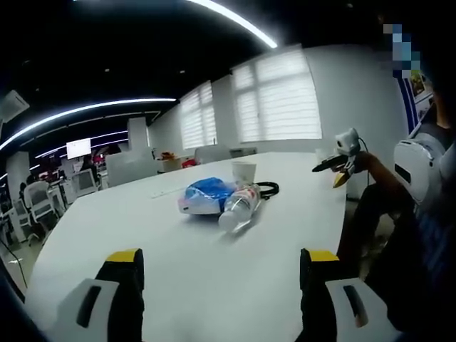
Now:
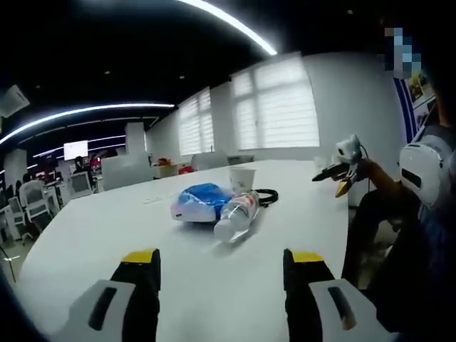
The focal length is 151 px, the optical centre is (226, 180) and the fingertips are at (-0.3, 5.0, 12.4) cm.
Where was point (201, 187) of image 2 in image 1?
[205, 182]
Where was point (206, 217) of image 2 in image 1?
[211, 210]
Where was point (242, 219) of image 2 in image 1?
[244, 211]
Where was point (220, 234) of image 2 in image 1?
[224, 224]
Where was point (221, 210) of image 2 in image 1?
[225, 203]
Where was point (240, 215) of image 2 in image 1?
[243, 207]
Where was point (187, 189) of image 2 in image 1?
[193, 184]
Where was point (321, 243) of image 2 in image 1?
[320, 235]
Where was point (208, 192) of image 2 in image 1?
[212, 186]
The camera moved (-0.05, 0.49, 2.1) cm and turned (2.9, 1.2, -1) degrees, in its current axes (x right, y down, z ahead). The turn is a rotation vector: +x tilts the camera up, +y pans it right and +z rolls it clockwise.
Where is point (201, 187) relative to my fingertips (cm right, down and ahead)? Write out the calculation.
Match in image 1: (205, 182)
Lens distortion: small
Without the rotation = (205, 182) rotated by (-2.9, -1.2, 1) degrees = (202, 189)
Parallax in y = 189 - 187 = 2 px, too small to triangulate
Estimated depth ≈ 34.3 cm
Right of the camera ≈ -5.9 cm
Down from the camera ≈ 1.7 cm
Offset = (right, down, depth) - fingertips = (-5.9, 1.7, 34.3) - (-0.3, 5.0, 12.4) = (-5.6, -3.3, 21.9) cm
If I closed now, would that point be between the fingertips? no
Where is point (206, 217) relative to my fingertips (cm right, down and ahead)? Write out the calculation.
Match in image 1: (211, 210)
Lens distortion: small
Without the rotation = (211, 210) rotated by (-2.9, -1.2, 1) degrees = (207, 218)
Parallax in x = 207 - 206 = 1 px, too small to triangulate
Estimated depth ≈ 26.6 cm
Right of the camera ≈ -3.6 cm
Down from the camera ≈ 6.7 cm
Offset = (right, down, depth) - fingertips = (-3.6, 6.7, 26.6) - (-0.3, 5.0, 12.4) = (-3.3, 1.7, 14.2) cm
If I closed now, would that point be between the fingertips? no
